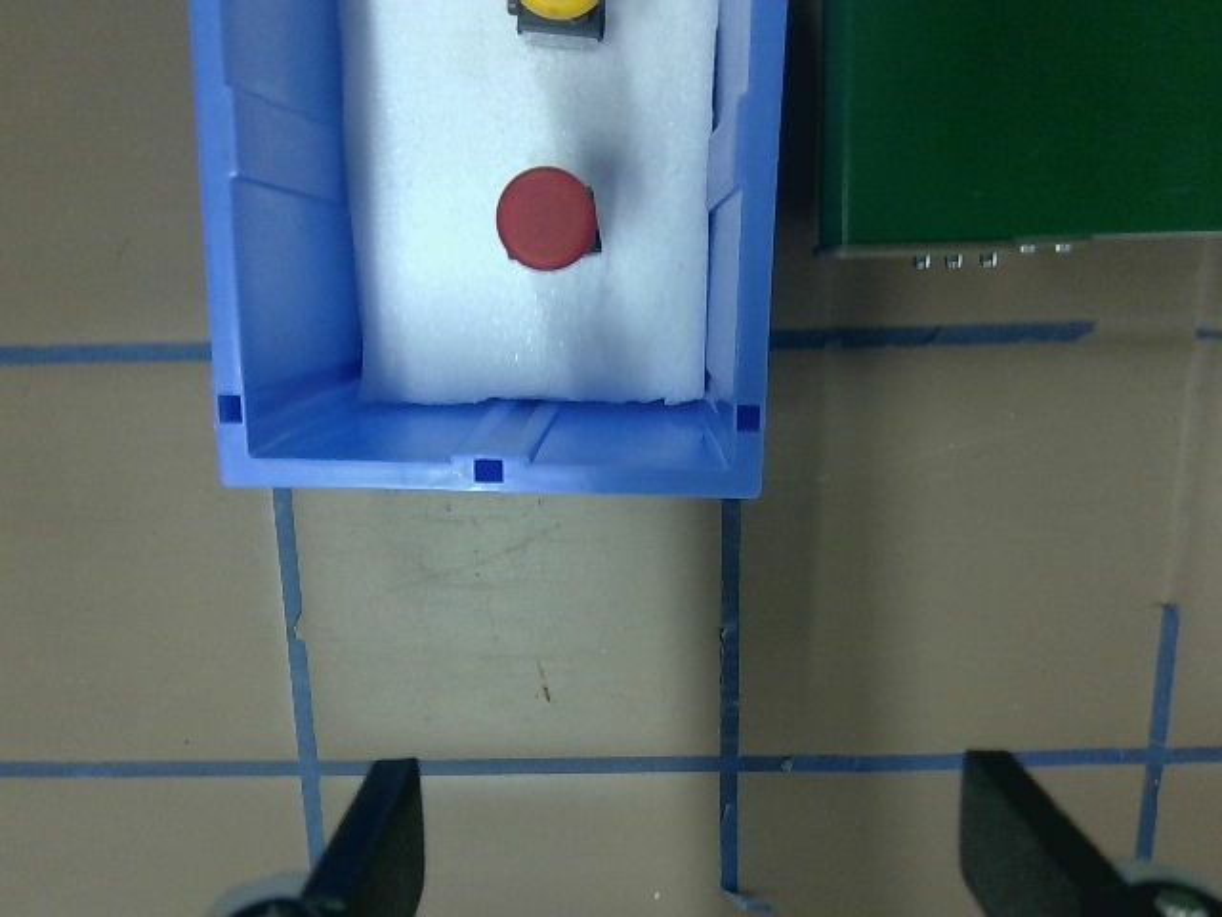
(1) How broad is the red cap?
Solution: Maybe 3.7cm.
(2) Quick one: depth of the red cap?
Solution: I'd say 33.2cm.
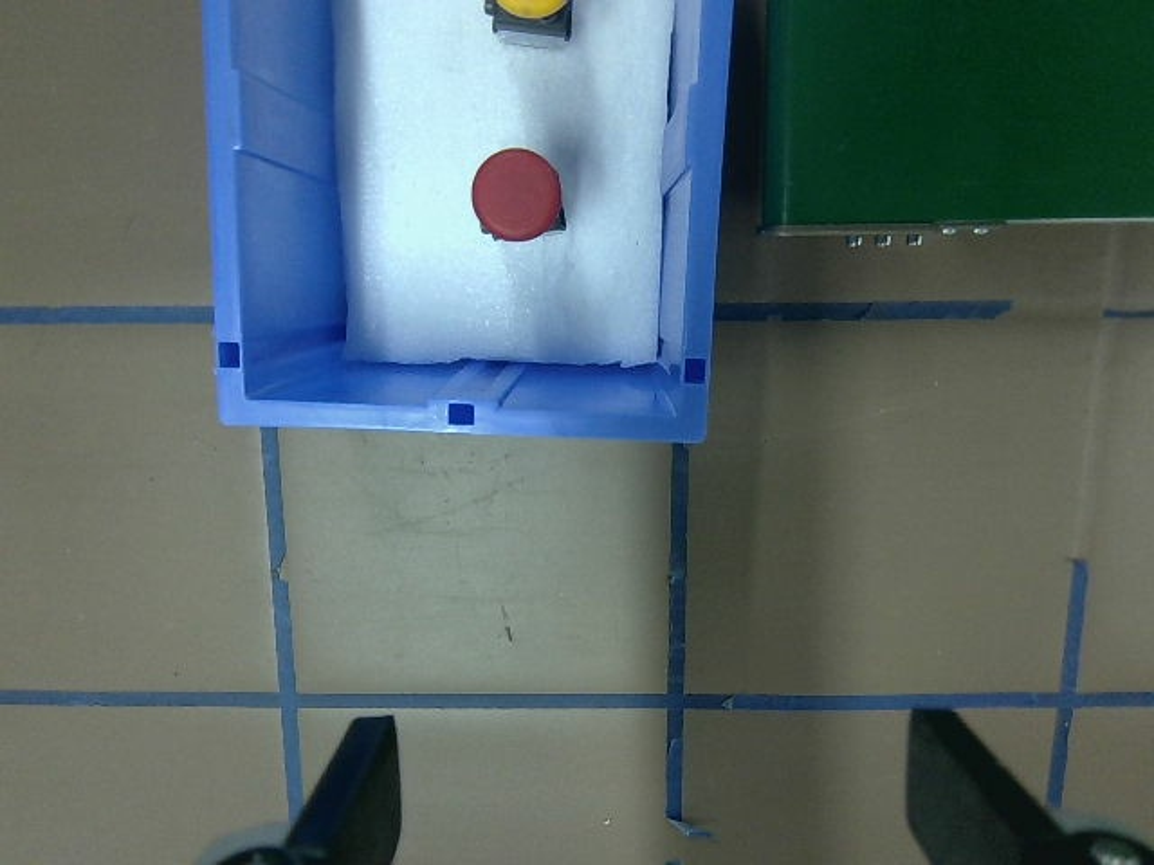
(3) Quick one: depth of the white foam?
Solution: I'd say 41.7cm.
